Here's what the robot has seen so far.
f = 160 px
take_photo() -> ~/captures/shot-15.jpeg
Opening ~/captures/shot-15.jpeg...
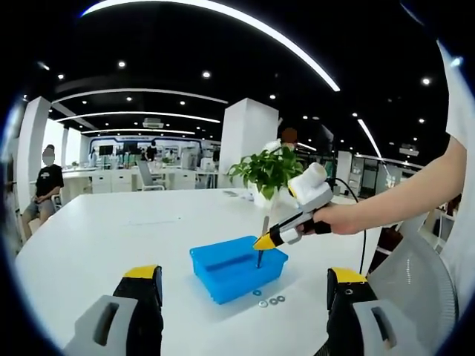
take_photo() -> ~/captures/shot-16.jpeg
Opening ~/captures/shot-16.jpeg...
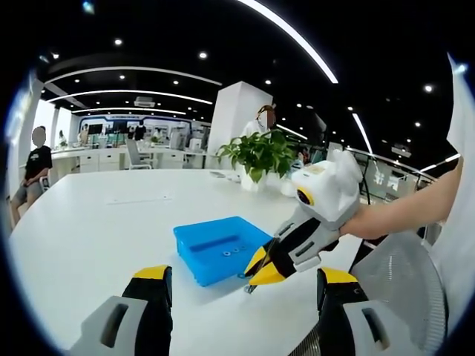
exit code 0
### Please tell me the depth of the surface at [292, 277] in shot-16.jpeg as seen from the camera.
Approximately 27.2 cm

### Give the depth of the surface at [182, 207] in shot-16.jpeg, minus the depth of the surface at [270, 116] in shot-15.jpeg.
-281.5 cm

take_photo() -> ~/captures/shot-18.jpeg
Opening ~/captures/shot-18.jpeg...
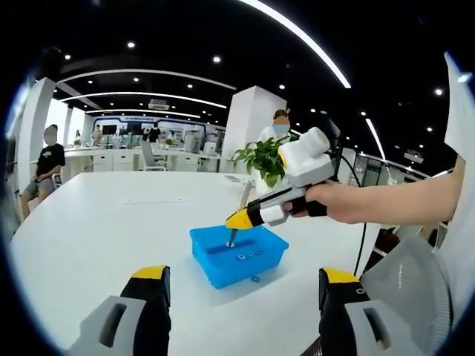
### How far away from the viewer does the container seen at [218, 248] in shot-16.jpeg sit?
Approximately 32.6 cm

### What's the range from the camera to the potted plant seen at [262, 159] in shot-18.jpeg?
Approximately 74.3 cm

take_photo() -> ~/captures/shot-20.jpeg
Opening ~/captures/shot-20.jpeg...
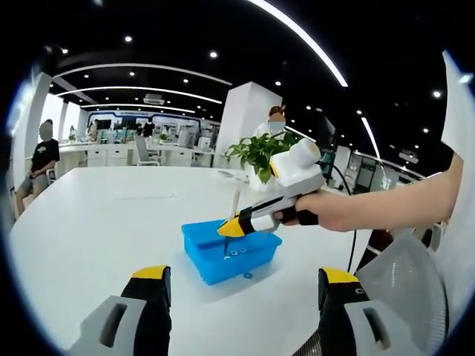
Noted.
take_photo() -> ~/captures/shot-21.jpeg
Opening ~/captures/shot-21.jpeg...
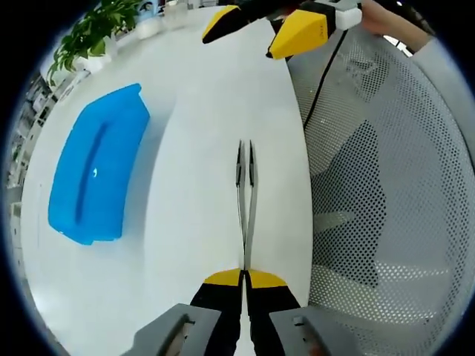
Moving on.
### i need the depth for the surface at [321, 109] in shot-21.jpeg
Approximately 17.2 cm

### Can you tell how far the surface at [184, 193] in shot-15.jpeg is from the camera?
Approximately 100.6 cm

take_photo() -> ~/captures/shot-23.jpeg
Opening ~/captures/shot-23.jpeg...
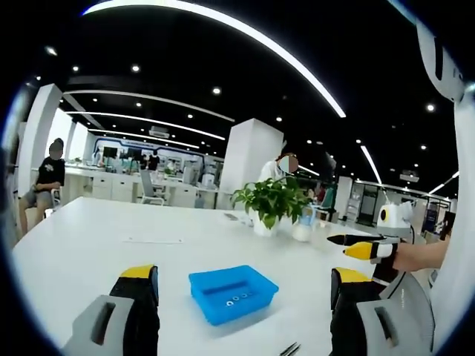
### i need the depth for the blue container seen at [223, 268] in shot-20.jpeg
Approximately 21.9 cm

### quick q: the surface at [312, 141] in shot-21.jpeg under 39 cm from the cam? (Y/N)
Y

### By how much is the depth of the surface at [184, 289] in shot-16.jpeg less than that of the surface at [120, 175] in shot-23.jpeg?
194.6 cm

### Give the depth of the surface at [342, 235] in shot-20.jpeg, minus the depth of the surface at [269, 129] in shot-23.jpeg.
-290.6 cm

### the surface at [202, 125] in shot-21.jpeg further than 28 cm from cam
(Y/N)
N

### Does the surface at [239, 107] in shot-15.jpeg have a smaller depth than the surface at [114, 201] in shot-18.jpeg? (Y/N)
N

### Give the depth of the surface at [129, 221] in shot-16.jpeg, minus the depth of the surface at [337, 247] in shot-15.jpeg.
-10.2 cm

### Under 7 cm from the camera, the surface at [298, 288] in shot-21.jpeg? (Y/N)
N

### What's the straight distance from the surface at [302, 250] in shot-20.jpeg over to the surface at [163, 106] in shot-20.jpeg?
Approximately 588.3 cm

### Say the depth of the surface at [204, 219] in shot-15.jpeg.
Approximately 59.1 cm

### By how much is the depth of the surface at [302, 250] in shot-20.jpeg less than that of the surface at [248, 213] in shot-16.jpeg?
17.7 cm

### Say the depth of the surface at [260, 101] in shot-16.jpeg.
Approximately 309.2 cm

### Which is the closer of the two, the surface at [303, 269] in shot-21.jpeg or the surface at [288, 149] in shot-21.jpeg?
The surface at [303, 269] in shot-21.jpeg

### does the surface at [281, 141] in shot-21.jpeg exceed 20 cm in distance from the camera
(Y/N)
N

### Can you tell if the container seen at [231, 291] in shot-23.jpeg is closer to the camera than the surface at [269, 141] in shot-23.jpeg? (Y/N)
Y

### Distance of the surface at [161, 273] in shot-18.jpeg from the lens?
Approximately 8.3 cm

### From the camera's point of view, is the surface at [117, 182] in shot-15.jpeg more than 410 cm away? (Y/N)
N

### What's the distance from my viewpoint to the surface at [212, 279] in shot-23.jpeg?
Approximately 31.4 cm

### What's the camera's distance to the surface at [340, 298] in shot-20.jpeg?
Approximately 6.2 cm

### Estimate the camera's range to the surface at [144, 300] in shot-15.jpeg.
Approximately 5.3 cm

